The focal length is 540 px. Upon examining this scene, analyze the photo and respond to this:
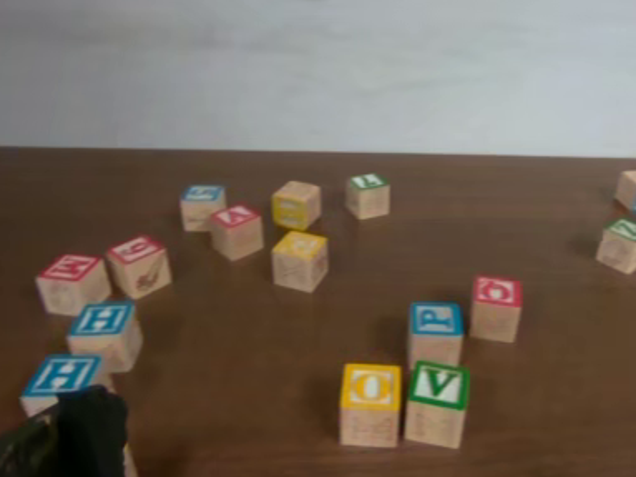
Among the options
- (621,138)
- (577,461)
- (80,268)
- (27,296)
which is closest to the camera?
(577,461)

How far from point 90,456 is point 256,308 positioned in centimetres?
30.2

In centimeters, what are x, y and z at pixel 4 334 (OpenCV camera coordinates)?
(-20.0, 6.2, 37.8)

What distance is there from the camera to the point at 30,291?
1.371 ft

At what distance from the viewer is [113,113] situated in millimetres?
626

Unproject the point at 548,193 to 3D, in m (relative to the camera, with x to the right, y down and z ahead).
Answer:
(0.236, -0.046, 0.525)

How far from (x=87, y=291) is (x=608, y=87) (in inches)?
21.37

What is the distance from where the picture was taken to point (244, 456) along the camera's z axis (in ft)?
0.945

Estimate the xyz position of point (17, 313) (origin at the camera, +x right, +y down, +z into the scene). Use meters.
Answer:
(-0.202, 0.051, 0.398)

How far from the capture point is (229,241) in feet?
1.421

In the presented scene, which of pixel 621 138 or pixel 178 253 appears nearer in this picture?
pixel 178 253

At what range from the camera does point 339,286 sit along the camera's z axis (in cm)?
40.8

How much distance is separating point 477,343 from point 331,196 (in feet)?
0.764

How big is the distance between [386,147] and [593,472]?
16.67 inches

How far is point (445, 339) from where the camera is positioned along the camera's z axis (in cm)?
31.4

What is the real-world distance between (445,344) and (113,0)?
1.569 feet

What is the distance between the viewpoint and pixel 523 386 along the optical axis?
0.316 meters

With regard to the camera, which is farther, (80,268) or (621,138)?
(621,138)

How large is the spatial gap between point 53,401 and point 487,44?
492 millimetres

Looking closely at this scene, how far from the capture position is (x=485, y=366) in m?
0.332

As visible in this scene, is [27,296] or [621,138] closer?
[27,296]

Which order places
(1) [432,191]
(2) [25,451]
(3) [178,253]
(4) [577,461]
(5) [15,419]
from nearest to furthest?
1. (2) [25,451]
2. (4) [577,461]
3. (5) [15,419]
4. (3) [178,253]
5. (1) [432,191]

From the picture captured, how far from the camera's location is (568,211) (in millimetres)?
494
